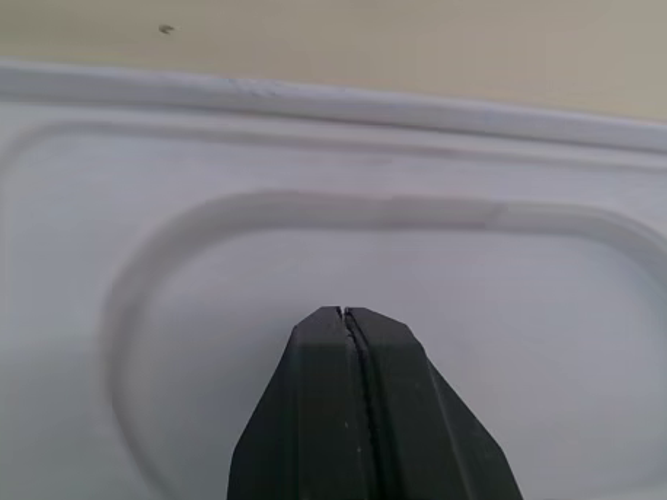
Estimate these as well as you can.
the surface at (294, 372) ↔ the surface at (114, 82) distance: 3 in
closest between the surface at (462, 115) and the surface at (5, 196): the surface at (5, 196)
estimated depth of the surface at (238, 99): 4 in
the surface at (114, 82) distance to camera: 4 in
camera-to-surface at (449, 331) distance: 5 in
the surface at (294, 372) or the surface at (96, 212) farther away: the surface at (96, 212)
